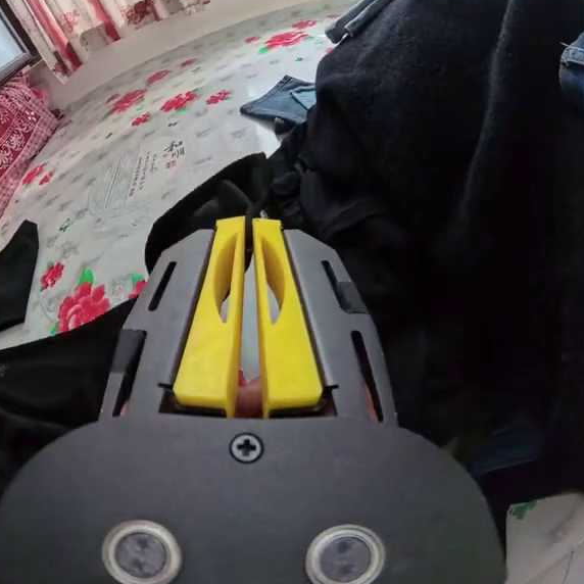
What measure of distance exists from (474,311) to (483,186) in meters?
0.108

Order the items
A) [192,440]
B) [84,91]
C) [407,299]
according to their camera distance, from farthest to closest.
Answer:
1. [84,91]
2. [407,299]
3. [192,440]

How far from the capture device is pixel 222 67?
1.031 metres

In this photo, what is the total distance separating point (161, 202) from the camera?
26.47 inches

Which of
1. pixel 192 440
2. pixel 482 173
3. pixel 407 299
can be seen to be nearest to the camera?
pixel 192 440

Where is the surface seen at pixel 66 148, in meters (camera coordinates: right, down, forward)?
(-1.128, -0.681, 1.013)

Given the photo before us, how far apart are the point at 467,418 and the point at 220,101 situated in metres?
1.112

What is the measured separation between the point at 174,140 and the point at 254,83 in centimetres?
40.0

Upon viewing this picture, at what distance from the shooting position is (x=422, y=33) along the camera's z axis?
0.211m

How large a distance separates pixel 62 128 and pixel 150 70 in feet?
2.233

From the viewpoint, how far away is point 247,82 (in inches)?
35.58

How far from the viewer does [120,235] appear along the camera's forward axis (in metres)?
0.645

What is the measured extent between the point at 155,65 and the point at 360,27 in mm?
1657

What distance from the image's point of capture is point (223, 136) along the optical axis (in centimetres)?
75.4

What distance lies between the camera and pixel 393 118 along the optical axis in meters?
0.262

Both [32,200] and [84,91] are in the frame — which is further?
[84,91]

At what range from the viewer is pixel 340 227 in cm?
34.4

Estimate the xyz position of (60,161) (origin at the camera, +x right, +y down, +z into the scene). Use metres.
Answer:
(-1.095, -0.577, 0.963)

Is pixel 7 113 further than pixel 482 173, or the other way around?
pixel 7 113

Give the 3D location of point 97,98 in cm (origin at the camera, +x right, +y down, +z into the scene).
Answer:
(-123.4, -120.7, 125.7)

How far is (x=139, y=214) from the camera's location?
2.191 feet

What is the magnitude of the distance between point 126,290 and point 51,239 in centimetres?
46.2
